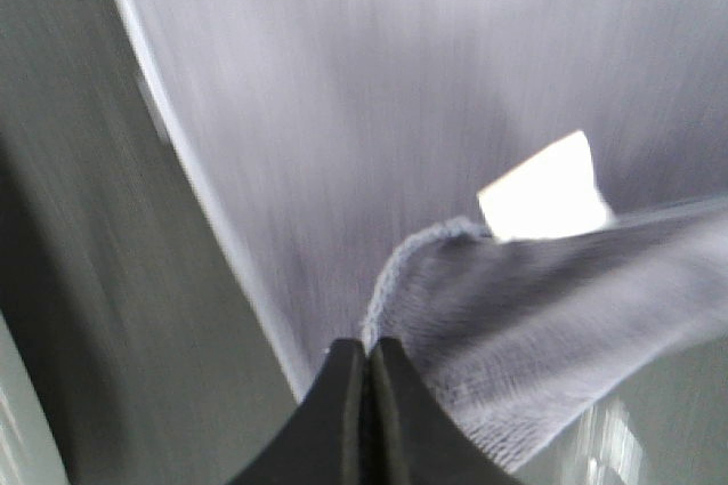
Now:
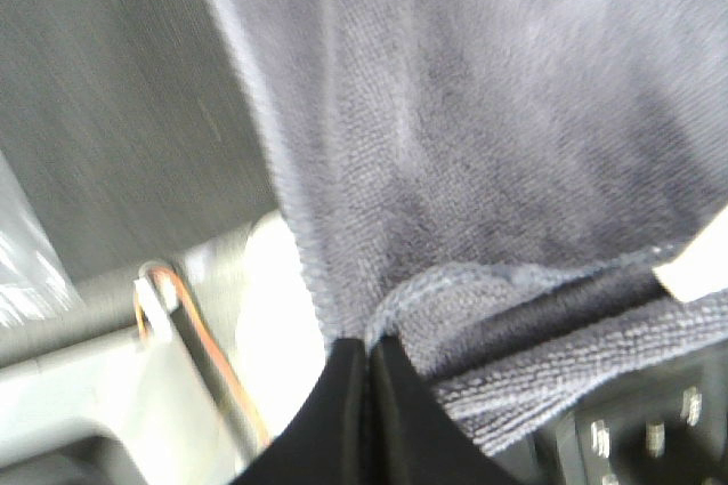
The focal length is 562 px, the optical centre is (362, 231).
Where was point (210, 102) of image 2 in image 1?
out of view
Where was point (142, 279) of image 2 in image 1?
out of view
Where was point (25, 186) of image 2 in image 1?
out of view
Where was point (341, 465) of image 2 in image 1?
on the gripper
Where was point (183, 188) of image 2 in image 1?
out of view
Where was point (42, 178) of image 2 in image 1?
out of view
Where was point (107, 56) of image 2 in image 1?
out of view
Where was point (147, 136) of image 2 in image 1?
out of view
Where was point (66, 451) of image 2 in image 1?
out of view
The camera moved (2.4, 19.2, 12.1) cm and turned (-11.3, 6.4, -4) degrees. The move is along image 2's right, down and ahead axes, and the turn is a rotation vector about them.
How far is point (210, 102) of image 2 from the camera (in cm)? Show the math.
Match in image 1: out of view, so can't triangulate
Estimated depth ≈ 23.8 cm
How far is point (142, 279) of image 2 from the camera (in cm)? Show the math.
Match in image 1: out of view, so can't triangulate
Estimated depth ≈ 26.6 cm
